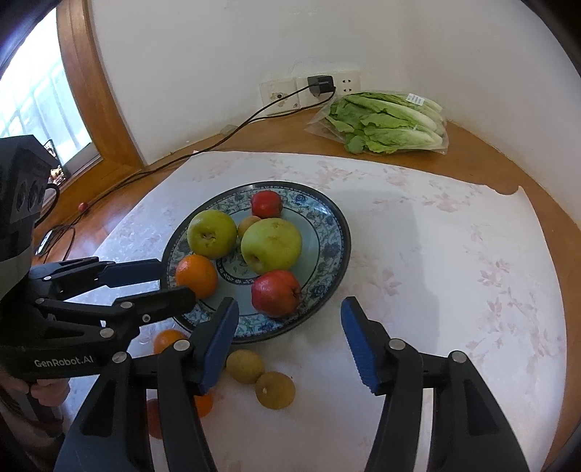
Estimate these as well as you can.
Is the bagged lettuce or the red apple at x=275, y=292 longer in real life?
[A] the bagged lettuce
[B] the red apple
A

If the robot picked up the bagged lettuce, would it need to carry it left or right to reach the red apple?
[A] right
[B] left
B

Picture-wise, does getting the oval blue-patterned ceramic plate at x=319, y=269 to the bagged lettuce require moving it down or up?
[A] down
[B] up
B

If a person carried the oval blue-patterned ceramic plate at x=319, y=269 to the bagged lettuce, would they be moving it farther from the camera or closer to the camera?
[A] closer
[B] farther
B

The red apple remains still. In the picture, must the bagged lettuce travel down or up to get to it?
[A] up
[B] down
B

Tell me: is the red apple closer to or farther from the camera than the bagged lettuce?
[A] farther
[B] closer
B

